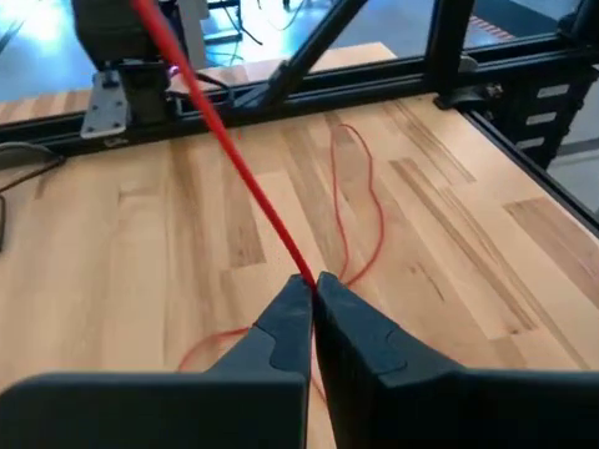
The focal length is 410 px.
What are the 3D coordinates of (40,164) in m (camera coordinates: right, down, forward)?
(-0.303, -0.071, 0.457)

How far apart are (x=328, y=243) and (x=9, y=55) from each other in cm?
364.7

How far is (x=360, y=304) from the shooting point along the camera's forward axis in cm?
8.7

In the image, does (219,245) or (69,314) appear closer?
(69,314)

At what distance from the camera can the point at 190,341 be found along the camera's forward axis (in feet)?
0.962

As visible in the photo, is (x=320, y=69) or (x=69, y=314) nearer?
(x=69, y=314)

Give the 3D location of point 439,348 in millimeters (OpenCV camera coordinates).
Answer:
(98, 87, 285)

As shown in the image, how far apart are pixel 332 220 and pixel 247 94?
8.63 inches

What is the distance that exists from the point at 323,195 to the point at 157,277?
0.577 feet

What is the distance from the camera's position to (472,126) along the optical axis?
485 mm

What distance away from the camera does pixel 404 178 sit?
0.419 meters

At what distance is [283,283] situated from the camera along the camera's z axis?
1.079 ft

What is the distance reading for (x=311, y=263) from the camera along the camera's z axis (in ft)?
1.126

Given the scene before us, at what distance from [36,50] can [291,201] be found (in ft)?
11.491

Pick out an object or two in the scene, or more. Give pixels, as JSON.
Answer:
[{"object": "red wire", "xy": [307, 277]}, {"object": "straight strand", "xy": [241, 165]}]

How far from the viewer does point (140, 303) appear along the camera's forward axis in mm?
318

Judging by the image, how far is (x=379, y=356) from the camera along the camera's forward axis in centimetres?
6.5

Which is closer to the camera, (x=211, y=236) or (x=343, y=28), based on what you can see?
(x=211, y=236)
